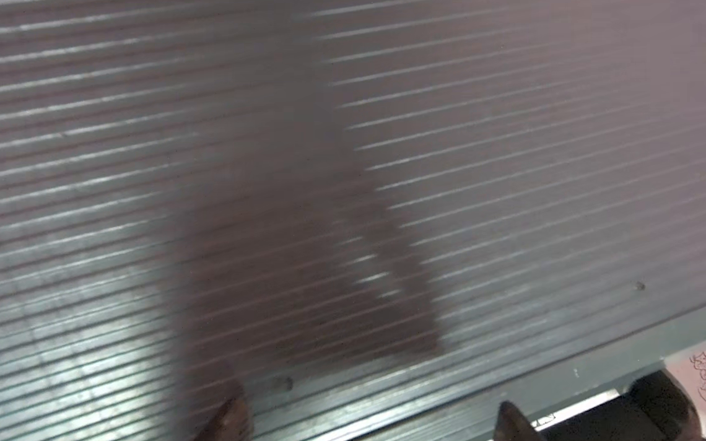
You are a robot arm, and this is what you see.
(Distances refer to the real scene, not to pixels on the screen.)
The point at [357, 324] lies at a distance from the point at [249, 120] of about 54 mm.
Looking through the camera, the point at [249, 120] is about 88 mm away.
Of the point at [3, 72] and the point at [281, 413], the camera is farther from the point at [281, 413].
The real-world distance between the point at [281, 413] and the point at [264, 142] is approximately 62 mm.
